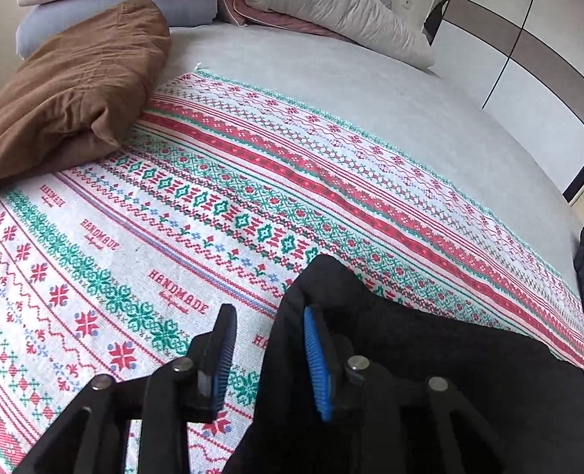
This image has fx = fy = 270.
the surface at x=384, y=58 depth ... 80.9 cm
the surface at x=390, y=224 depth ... 23.1 cm
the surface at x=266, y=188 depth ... 21.7 cm
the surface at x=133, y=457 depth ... 8.0 cm
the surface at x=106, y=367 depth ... 10.6 cm
